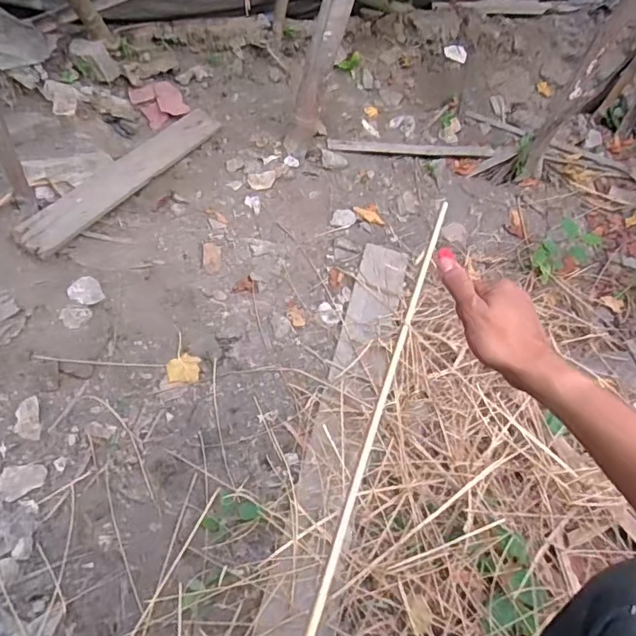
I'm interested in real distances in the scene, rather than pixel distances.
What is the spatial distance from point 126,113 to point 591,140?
133.4 centimetres

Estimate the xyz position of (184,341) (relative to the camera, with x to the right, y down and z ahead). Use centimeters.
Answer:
(-26.2, 4.7, 101.1)

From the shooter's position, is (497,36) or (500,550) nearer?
(500,550)

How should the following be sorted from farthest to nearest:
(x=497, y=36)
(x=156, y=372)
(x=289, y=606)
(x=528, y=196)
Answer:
(x=497, y=36), (x=528, y=196), (x=156, y=372), (x=289, y=606)

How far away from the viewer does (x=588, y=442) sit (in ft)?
1.31

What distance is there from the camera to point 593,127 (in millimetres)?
1617

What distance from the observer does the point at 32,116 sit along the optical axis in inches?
45.70

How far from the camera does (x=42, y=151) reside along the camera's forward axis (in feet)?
3.70

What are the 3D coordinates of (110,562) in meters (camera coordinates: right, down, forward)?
(-0.310, 0.365, 0.767)

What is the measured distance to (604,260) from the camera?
1.30 meters

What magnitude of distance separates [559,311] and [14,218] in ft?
3.87

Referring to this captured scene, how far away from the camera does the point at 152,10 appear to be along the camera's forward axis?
127.5cm

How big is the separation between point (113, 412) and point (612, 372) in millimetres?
962

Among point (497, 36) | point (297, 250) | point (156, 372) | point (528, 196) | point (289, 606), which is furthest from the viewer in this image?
point (497, 36)

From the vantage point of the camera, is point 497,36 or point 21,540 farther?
point 497,36

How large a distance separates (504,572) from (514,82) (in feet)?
4.76

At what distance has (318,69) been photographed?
115.8 centimetres

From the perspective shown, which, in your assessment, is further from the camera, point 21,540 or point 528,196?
point 528,196

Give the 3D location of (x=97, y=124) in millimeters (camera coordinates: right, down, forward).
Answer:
(-522, -457, 1215)

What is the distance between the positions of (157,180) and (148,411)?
56.2 centimetres

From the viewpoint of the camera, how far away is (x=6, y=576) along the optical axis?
2.384 ft

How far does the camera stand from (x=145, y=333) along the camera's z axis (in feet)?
3.29

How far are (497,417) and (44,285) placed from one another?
890 mm
